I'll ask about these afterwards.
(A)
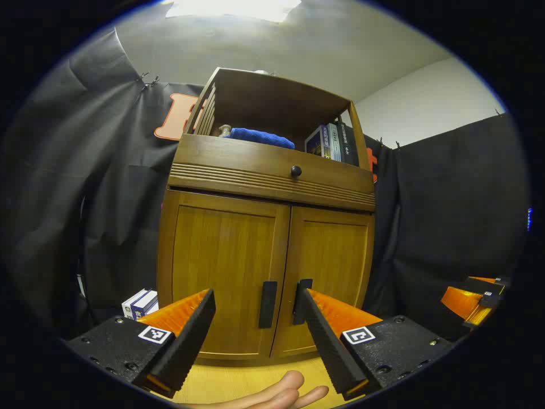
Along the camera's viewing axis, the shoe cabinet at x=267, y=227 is 37.7cm out.
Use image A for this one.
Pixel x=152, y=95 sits 63.5cm from the camera.
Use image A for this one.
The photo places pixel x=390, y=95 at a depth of 157.1cm.
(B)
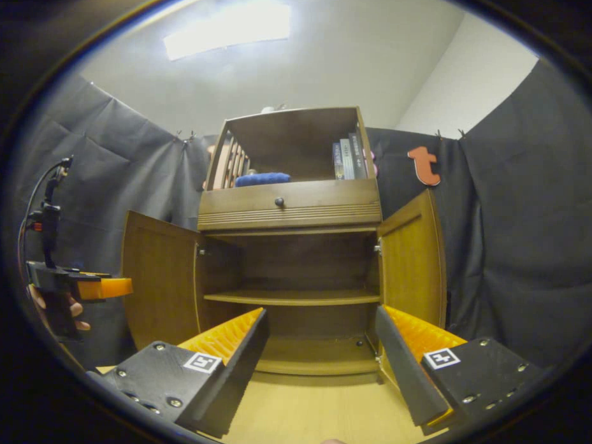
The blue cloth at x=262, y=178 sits 64.3cm from the camera.
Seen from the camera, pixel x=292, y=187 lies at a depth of 59.7cm.
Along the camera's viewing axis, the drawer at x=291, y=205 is 57.7cm out.
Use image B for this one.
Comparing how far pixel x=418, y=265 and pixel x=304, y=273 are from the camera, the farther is pixel x=304, y=273.
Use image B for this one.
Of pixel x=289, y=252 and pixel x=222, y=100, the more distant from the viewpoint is pixel x=222, y=100.
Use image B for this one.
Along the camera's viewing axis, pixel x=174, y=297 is 44.0cm out.
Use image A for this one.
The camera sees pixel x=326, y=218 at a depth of 42.4cm.
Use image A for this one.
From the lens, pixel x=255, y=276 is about 35.1cm away.
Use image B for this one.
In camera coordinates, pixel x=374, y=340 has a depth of 56.7cm.
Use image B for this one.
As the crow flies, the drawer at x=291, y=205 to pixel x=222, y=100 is 239.5cm.
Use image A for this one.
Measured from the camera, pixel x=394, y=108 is 144.3cm away.
